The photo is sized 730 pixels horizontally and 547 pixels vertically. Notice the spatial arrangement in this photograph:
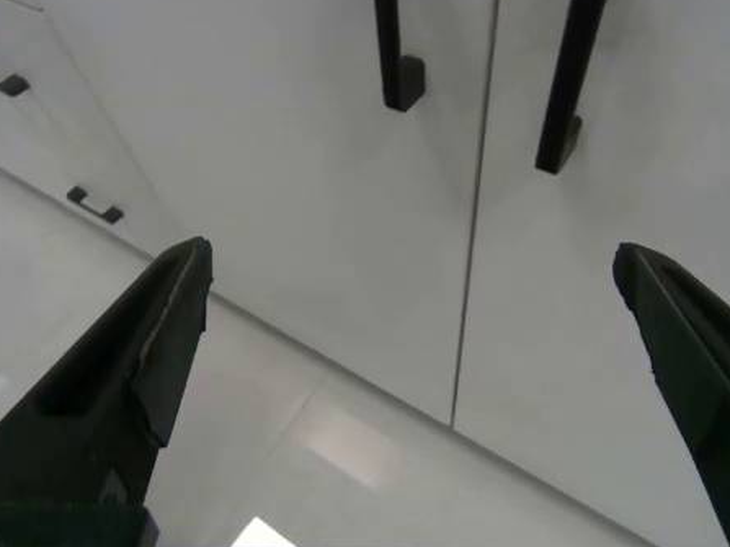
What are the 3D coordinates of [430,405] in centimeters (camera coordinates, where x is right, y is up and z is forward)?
(8.1, -16.6, 67.6)

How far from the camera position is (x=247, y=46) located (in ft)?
1.153

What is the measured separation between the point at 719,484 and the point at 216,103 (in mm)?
416

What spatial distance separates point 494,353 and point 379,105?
25.9 centimetres

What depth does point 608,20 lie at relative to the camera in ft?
0.708

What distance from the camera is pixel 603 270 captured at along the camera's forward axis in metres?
0.325

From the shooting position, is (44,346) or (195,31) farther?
(44,346)

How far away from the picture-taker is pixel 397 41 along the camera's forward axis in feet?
0.831

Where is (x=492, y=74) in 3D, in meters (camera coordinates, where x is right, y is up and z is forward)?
(0.064, 0.100, 0.266)

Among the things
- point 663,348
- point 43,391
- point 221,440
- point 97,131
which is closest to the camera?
point 43,391

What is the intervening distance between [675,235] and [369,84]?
189 millimetres

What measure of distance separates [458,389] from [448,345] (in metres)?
0.091

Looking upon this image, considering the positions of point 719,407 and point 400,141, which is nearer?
point 719,407

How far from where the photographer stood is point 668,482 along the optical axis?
486 mm

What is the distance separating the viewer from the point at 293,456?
2.571ft

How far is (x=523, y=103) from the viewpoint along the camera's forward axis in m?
0.269

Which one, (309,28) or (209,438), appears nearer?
(309,28)

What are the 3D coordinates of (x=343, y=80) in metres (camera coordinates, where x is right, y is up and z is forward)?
(-0.013, 0.118, 0.325)

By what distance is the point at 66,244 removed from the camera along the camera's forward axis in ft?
3.436

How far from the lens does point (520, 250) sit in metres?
0.357

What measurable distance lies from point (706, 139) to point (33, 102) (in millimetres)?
718

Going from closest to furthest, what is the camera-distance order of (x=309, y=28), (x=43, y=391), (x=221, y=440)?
(x=43, y=391)
(x=309, y=28)
(x=221, y=440)

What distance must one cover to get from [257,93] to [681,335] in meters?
0.346
